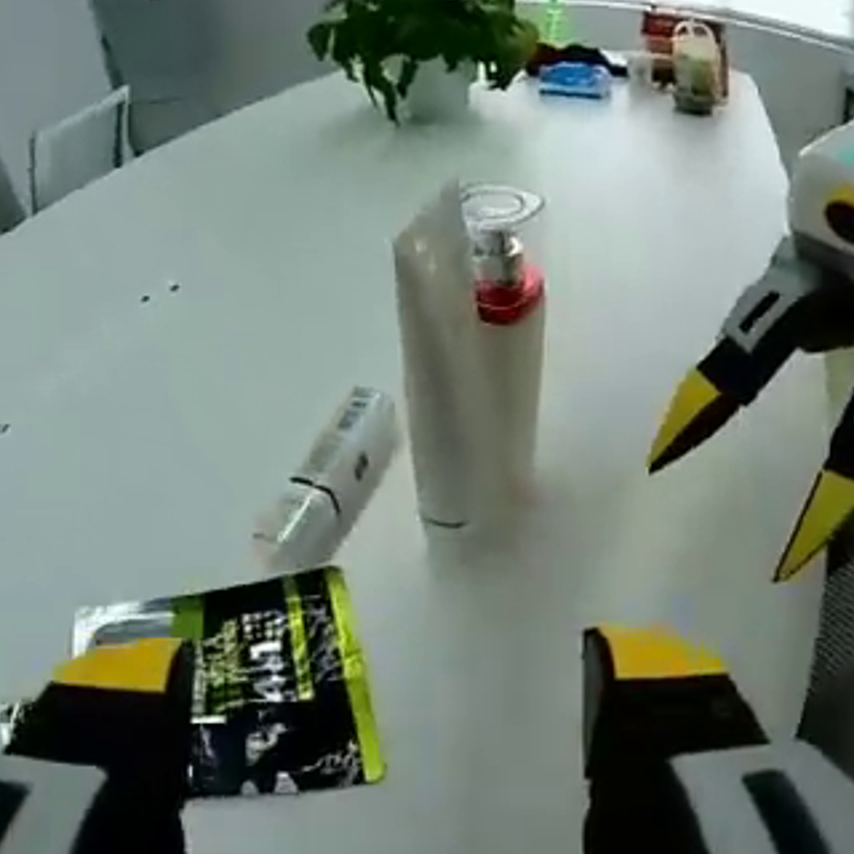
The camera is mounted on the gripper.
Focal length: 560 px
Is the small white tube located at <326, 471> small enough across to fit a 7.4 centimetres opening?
Yes.

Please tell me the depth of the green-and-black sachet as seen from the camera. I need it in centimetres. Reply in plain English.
It's about 24.2 centimetres away.

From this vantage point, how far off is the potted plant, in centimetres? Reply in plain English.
The depth is 73.8 centimetres.

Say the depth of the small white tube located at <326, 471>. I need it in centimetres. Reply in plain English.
Close to 30.9 centimetres.

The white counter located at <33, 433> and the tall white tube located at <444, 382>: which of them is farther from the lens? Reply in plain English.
It would be the white counter.

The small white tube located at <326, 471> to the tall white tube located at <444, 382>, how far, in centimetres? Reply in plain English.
Straight line: 12.3 centimetres.

